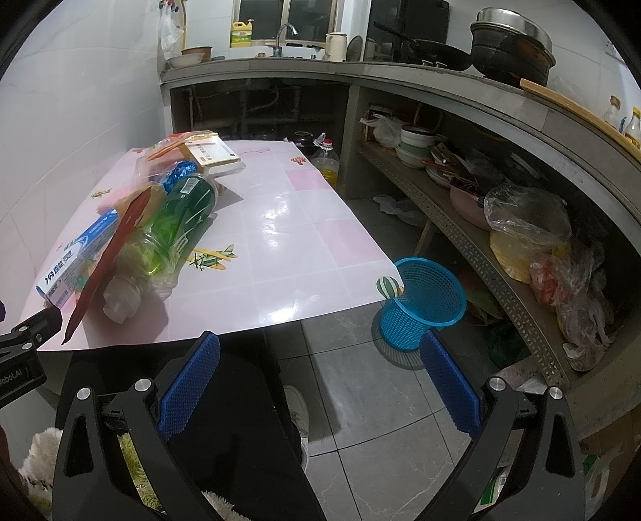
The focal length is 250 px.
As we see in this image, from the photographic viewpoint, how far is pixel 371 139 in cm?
111.0

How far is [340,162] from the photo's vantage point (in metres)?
1.293

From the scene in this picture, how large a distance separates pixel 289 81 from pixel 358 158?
632 mm

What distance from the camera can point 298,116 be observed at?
142.0 centimetres

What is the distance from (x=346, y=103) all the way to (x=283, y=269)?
160.9 cm

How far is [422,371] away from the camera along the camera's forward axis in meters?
0.677

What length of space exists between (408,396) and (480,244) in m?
0.479

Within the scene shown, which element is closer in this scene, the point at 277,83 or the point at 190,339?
the point at 190,339

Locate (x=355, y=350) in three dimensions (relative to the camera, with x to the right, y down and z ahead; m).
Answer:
(0.119, 0.266, 0.725)

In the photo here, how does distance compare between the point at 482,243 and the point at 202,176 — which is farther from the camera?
the point at 482,243

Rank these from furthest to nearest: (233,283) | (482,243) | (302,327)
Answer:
(302,327)
(482,243)
(233,283)

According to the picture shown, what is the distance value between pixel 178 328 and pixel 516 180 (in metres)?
1.010

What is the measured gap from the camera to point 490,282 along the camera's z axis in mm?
519

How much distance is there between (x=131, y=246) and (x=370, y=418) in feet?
2.183

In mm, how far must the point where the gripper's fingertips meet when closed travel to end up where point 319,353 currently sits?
627

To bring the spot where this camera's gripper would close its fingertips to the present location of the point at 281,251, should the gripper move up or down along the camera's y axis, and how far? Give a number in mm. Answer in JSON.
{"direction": "up", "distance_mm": 53}

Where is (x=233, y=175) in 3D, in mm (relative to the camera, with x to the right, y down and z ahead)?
(-171, -182, 462)

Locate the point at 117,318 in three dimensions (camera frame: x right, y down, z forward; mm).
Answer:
(-185, 50, 168)

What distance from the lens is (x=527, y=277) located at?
1.492ft

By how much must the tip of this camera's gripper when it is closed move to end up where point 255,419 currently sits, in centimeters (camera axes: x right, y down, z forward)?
(-6.1, 11.3, 7.1)

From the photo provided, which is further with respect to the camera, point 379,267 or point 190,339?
point 379,267

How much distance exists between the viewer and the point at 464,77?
0.368 m

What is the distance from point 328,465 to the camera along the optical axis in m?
0.467

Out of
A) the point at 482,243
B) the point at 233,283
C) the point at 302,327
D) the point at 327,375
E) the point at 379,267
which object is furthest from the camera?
the point at 302,327

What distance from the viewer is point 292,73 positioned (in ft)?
3.298

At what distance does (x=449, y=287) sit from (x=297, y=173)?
563 mm

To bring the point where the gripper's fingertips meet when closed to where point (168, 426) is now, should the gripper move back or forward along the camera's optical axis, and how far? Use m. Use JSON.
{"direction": "back", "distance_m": 0.076}
